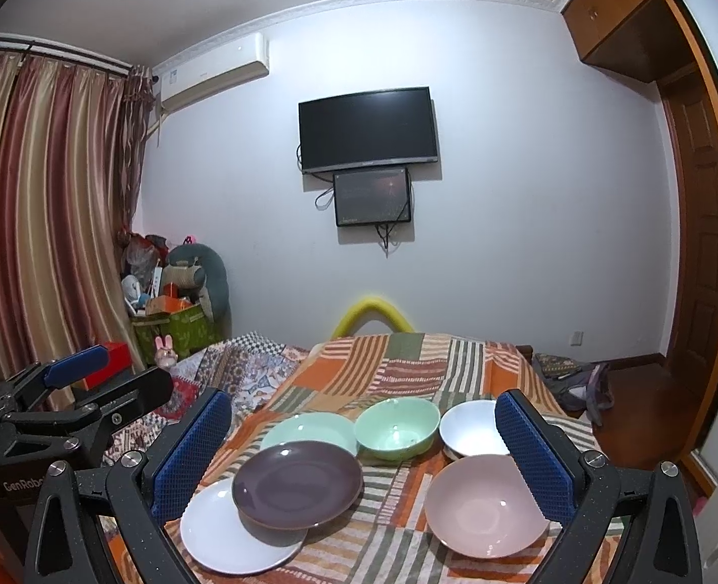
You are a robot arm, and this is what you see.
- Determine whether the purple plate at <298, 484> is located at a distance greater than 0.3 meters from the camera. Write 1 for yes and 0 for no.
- 1
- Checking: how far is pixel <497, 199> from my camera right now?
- approximately 1.5 meters
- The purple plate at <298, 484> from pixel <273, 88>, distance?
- approximately 2.0 meters
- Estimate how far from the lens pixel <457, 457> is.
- approximately 0.4 meters
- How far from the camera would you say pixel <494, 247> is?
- approximately 1.6 meters
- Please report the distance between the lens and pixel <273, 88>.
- approximately 1.6 meters
